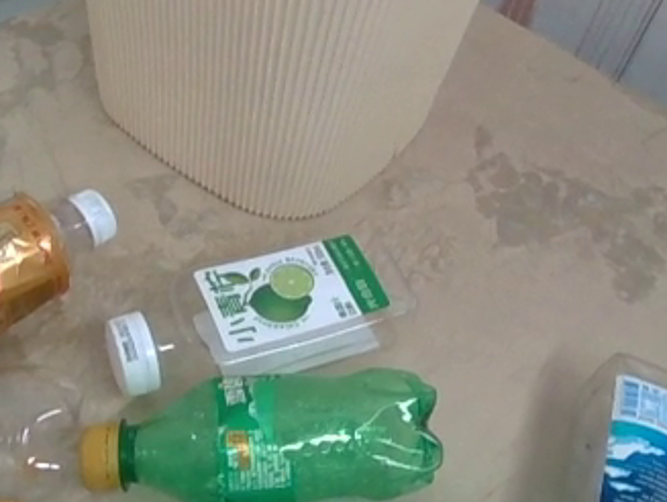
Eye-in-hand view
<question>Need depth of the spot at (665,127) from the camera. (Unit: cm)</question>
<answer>It's about 64.3 cm away.</answer>
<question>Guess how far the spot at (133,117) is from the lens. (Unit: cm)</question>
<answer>Roughly 50.7 cm.</answer>
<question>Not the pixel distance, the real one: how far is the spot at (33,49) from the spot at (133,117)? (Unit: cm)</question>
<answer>It's about 11.9 cm.</answer>
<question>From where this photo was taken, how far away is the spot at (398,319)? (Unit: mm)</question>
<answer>Roughly 469 mm.</answer>
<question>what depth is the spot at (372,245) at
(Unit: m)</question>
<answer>I'd say 0.502 m.</answer>
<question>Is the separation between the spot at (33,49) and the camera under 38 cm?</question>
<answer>Nope</answer>
